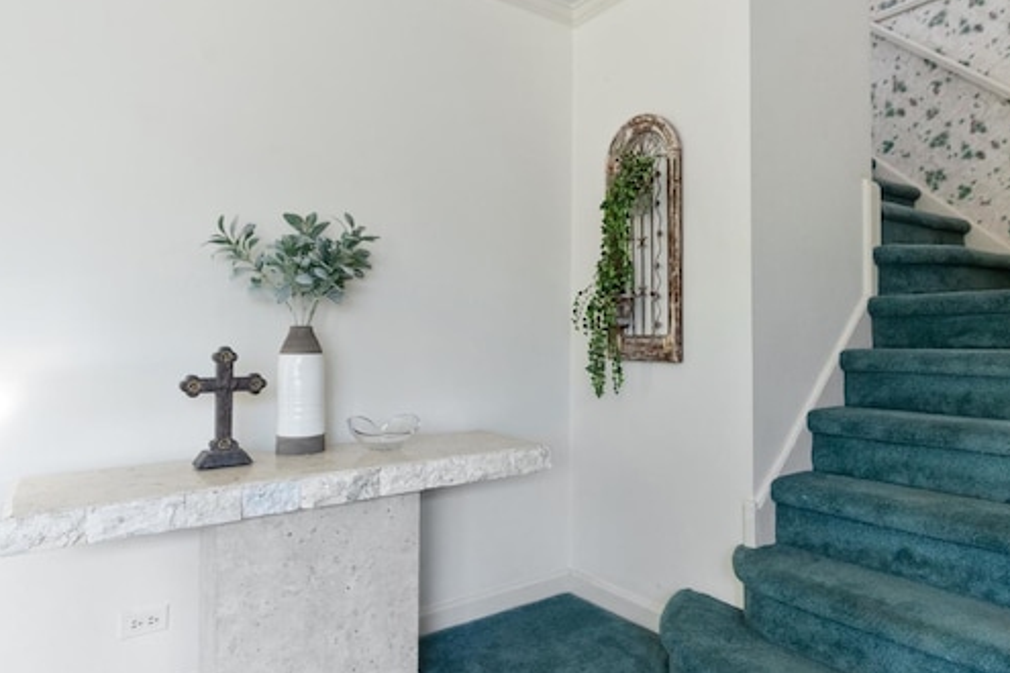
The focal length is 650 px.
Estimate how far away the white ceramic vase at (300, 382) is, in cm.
199.0
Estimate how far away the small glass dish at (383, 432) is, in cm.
211.3
